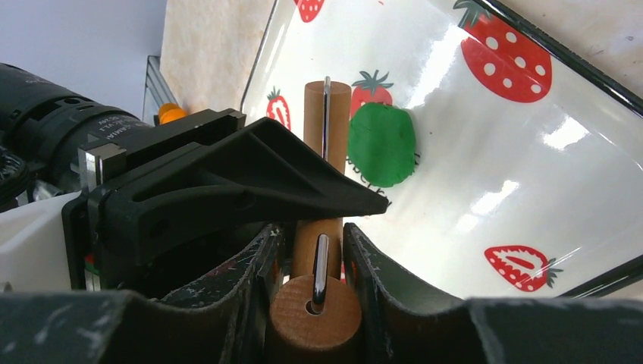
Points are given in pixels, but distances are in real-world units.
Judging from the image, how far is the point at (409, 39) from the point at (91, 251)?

0.239 m.

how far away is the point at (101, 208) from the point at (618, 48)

0.238 m.

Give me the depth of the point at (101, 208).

0.096 m.

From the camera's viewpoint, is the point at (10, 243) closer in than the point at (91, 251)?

Yes.

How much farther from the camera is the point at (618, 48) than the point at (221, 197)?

0.047 m.

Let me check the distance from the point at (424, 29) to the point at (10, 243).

0.254 m.

